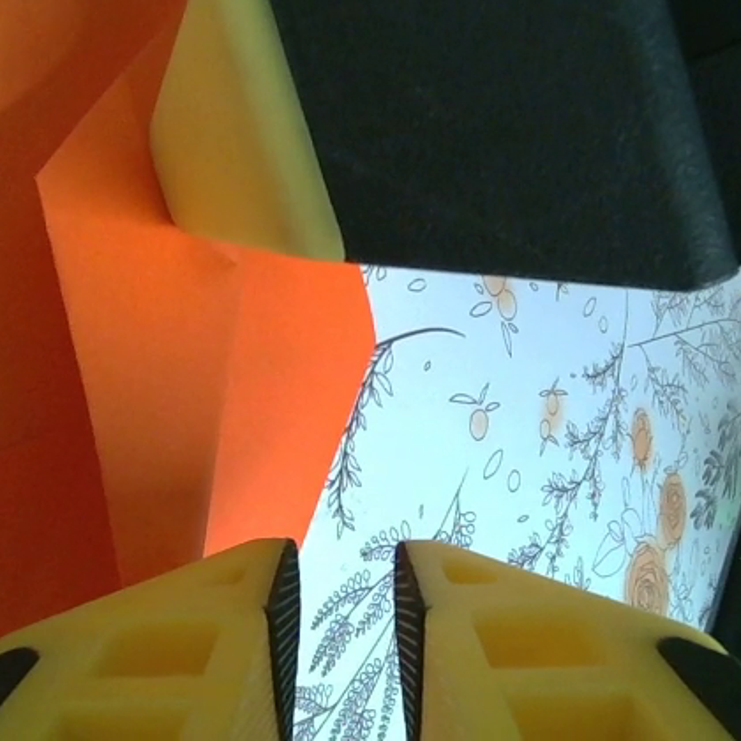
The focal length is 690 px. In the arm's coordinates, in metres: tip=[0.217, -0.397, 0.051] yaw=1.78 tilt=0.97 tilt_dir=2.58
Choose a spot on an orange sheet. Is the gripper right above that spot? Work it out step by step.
Orange sheet: pixel (103, 396)
Where the gripper would land: (207, 547)
Error right in the image ≈ -0.022 m
Error up in the image ≈ 0.024 m
Image right, in the arm's axes = (cos(yaw), sin(yaw)) = (cos(1.78), sin(1.78)) = (-0.208, 0.978)
Image up, in the arm's axes = (-sin(yaw), cos(yaw)) = (-0.978, -0.208)
Move = error right × image right + error up × image up = -0.022 × (-0.208, 0.978) + 0.024 × (-0.978, -0.208) = (-0.019, -0.027) m
New position = tip + move = (0.217, -0.397) + (-0.019, -0.027) = (0.198, -0.424) m
Distance to move = √((-0.019)² + (-0.027)²) = 0.033 m
Lined up (within 0.02 m)? 0.033 ≥ 0.02, so no
